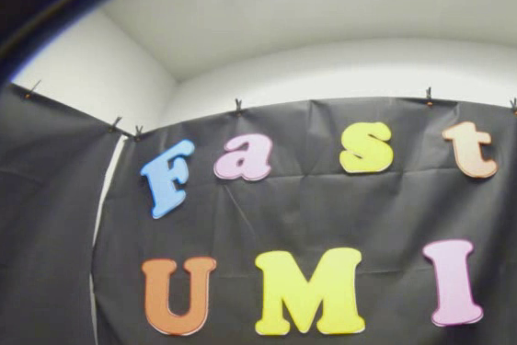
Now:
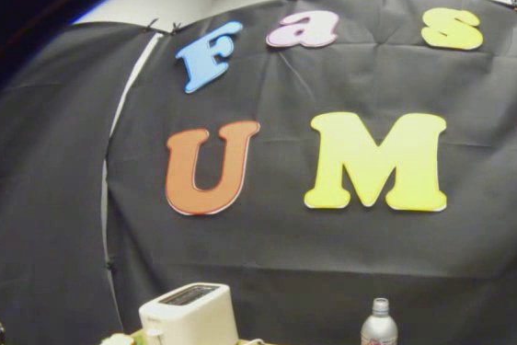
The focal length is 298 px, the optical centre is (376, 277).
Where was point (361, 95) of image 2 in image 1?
[293, 232]
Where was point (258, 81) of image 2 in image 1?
[210, 215]
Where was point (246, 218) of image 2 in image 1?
[212, 339]
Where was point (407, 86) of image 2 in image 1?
[329, 219]
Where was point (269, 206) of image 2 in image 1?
[229, 331]
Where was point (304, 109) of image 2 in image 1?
[249, 246]
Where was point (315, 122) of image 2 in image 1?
[258, 261]
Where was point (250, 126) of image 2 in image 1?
[208, 262]
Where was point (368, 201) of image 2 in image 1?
[303, 329]
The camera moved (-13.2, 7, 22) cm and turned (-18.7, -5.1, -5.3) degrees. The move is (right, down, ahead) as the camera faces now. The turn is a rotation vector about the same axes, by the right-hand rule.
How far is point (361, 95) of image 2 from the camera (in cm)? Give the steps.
Match in image 1: (293, 232)
Lens distortion: too large to triangulate
Depth by eye ~ 67.2 cm
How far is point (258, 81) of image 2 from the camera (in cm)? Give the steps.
Match in image 1: (210, 215)
Lens distortion: too large to triangulate
Depth by eye ~ 65.5 cm
